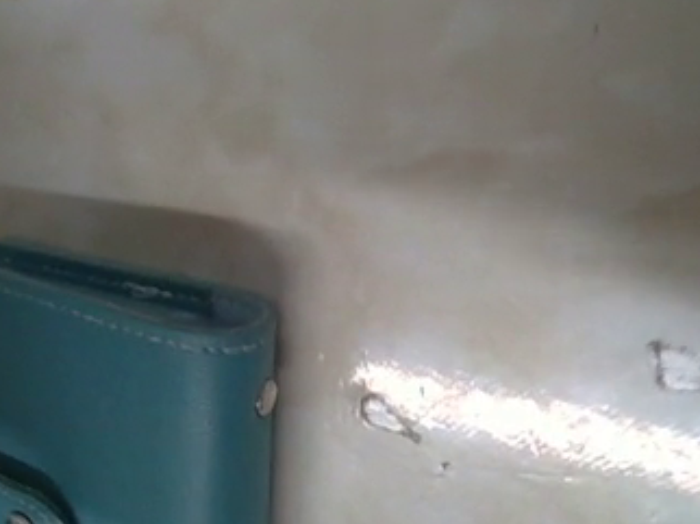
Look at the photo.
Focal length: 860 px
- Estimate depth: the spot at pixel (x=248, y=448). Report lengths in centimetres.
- It's roughly 15.0 centimetres from the lens.
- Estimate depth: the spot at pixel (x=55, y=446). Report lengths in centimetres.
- It's roughly 16.3 centimetres from the lens.
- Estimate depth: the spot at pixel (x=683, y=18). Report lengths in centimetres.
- It's roughly 11.6 centimetres from the lens.
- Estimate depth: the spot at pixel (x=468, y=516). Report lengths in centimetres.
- It's roughly 15.2 centimetres from the lens.
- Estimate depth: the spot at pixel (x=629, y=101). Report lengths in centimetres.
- It's roughly 12.2 centimetres from the lens.
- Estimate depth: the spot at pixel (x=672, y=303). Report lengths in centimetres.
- It's roughly 12.7 centimetres from the lens.
